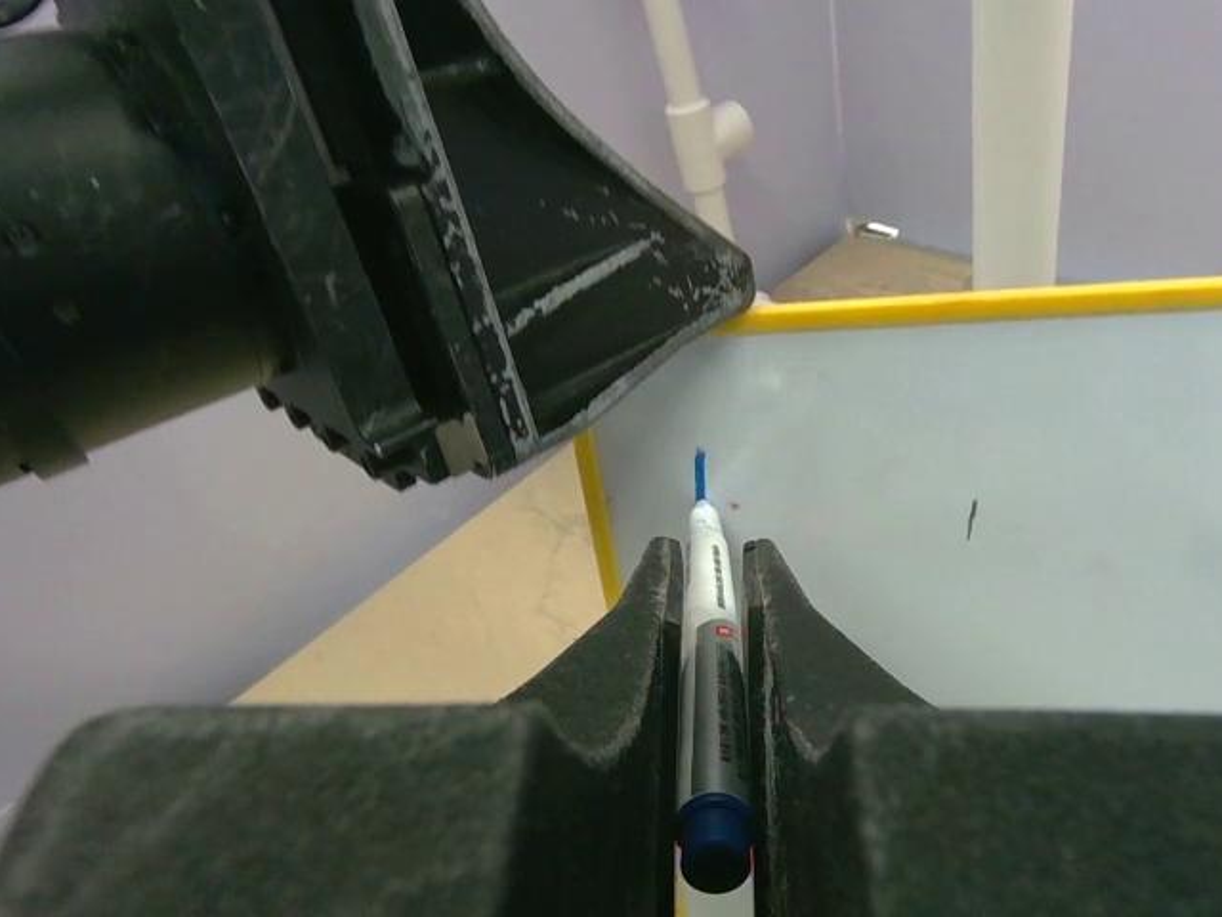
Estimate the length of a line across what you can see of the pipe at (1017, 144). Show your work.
True size ~ 2.4 cm
Opposite edges: (972, 144), (1062, 144)
Size in the image = 1062 - 972 = 90 px
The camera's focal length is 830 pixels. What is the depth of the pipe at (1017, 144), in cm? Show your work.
Depth = focal length * true size / size in the image = 830 * 2.4 / 90 = 22.1 cm
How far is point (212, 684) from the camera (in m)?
0.527
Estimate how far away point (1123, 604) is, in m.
0.204
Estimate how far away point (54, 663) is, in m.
0.457
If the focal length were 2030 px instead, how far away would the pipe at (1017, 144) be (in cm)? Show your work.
Depth = focal length * true size / size in the image = 2030 * 2.4 / 90 = 54.1 cm
